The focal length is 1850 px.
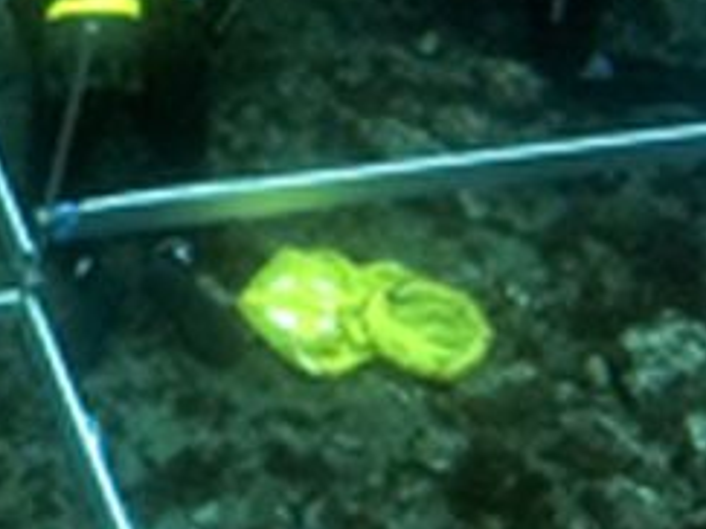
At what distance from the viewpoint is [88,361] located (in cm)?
562

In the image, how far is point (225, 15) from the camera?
612cm

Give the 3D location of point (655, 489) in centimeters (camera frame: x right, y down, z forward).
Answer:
(87, 67, 577)

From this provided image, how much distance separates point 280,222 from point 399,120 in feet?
2.15

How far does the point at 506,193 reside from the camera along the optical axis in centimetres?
651

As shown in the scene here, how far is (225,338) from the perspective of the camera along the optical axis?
568 centimetres

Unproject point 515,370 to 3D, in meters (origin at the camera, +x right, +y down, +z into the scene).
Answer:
(0.49, 0.33, 5.99)

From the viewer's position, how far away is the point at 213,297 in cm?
569

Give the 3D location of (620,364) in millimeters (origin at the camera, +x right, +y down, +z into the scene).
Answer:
(808, 312, 6041)

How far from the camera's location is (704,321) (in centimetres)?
631

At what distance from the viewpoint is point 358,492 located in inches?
219

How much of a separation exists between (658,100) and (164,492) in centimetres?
245

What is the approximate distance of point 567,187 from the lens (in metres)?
6.59

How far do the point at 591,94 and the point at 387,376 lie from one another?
150 cm

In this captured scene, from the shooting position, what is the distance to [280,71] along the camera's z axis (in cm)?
665
